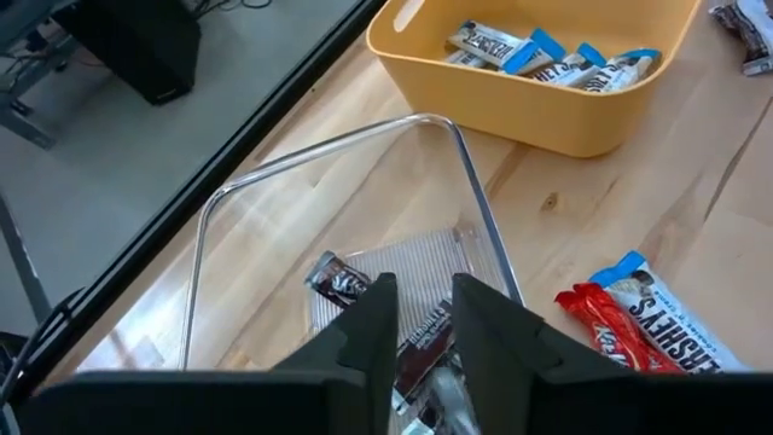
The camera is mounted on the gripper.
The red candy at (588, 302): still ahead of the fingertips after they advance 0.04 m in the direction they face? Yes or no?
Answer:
Yes.
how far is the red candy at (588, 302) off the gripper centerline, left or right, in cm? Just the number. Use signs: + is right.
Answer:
+10.0
